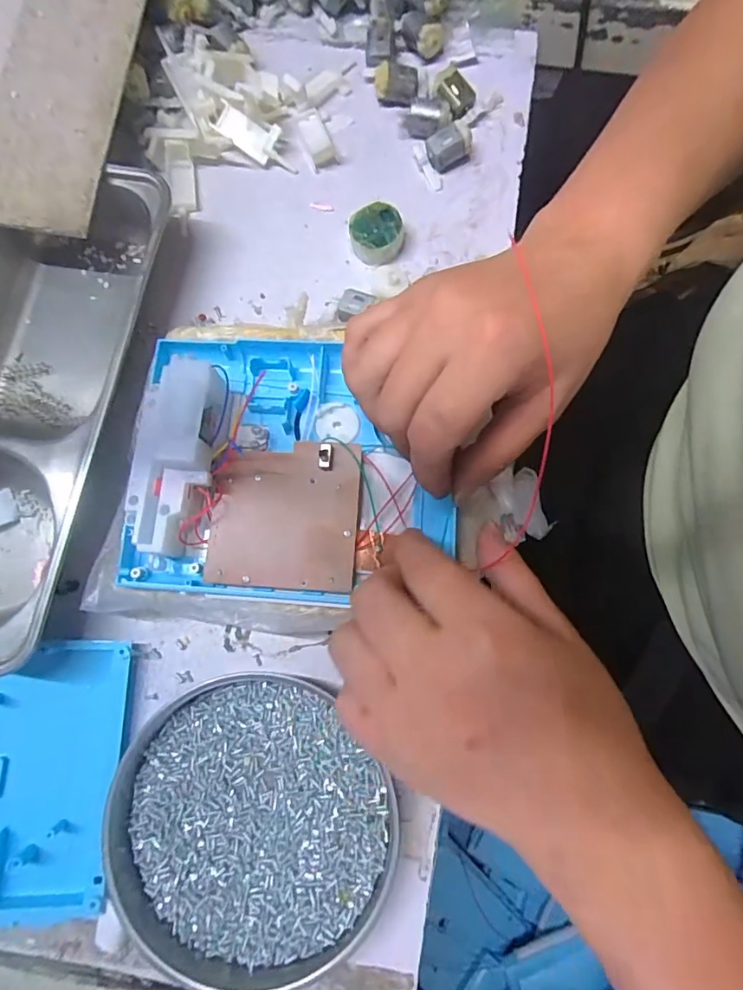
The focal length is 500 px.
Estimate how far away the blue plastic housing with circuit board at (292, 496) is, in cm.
24.8
